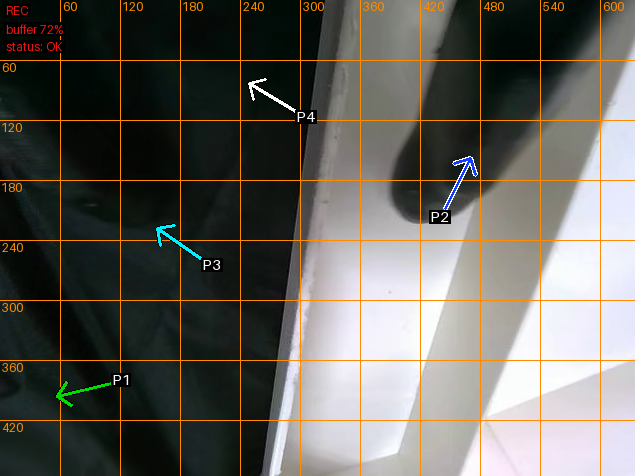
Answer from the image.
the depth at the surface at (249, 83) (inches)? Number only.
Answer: 4.1
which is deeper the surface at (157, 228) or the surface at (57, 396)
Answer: surface at (57, 396)
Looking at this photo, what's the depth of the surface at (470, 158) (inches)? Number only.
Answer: 2.6
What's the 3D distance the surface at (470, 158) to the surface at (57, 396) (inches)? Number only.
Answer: 6.9
